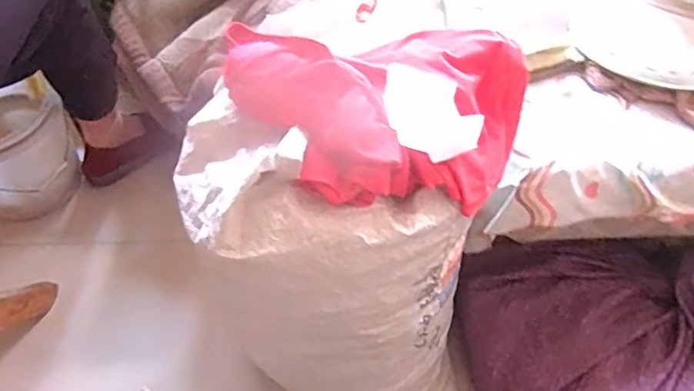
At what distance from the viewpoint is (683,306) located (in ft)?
2.63

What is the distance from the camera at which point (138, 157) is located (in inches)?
45.71

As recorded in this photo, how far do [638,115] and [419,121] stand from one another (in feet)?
1.21

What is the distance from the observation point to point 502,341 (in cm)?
83.3

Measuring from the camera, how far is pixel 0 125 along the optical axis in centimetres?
111.7

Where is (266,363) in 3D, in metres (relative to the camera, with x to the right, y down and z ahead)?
(-0.120, 0.250, 0.836)

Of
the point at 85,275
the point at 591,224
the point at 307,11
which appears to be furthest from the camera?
the point at 85,275

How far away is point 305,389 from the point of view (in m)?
0.81

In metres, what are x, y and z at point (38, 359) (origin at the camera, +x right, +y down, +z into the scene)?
(-0.502, 0.266, 0.917)

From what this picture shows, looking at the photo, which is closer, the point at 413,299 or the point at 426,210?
the point at 426,210

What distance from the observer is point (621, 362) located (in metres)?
0.76

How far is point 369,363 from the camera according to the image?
72.1cm

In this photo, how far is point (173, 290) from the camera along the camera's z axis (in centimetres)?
102.9

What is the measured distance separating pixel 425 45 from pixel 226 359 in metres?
0.56

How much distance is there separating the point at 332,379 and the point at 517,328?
11.20 inches

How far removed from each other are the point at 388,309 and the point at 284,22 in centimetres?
45.1

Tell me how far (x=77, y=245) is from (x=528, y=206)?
2.759 feet

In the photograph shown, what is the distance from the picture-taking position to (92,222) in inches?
43.52

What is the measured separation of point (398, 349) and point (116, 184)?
73.2 cm

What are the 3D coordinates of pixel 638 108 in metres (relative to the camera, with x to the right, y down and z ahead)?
(0.383, -0.115, 0.739)

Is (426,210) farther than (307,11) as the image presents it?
No

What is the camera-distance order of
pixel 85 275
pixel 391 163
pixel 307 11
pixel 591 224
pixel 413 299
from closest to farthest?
pixel 391 163 → pixel 413 299 → pixel 591 224 → pixel 307 11 → pixel 85 275

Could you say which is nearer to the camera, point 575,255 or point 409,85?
point 409,85
